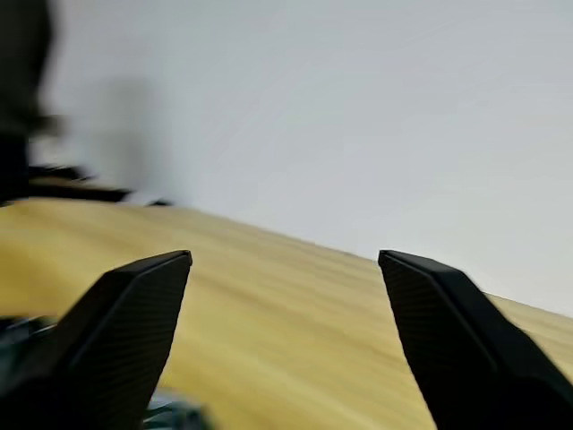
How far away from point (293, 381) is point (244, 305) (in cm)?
14.1

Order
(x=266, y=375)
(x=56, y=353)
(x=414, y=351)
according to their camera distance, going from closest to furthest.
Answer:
(x=56, y=353) → (x=414, y=351) → (x=266, y=375)

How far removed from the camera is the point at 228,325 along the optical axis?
0.307 meters

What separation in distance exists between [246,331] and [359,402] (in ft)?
0.433

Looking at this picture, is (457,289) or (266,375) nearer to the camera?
(457,289)

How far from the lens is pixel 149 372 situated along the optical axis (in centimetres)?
7.4

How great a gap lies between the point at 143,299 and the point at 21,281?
0.345m

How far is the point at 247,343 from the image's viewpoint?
282 mm

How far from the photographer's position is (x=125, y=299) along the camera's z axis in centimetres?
6.4

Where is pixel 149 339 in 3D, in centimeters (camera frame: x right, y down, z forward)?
(-3.8, 2.9, 7.5)

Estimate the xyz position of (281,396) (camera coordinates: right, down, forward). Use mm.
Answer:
(-4, 134, 222)

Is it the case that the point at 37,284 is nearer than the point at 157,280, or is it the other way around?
the point at 157,280

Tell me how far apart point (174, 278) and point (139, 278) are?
21 millimetres

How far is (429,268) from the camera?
0.074 meters

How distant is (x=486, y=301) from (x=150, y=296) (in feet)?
0.277

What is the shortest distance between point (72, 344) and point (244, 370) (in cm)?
21.5

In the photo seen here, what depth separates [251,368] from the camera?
0.246 meters

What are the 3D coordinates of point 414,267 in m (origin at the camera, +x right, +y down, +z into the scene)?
(0.037, 0.010, 0.078)

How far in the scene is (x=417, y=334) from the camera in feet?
0.252

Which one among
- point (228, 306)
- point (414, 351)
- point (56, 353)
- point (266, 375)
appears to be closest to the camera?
point (56, 353)

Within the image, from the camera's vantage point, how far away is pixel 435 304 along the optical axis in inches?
2.66

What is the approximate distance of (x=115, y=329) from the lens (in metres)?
0.061

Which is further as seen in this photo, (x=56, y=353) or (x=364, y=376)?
(x=364, y=376)
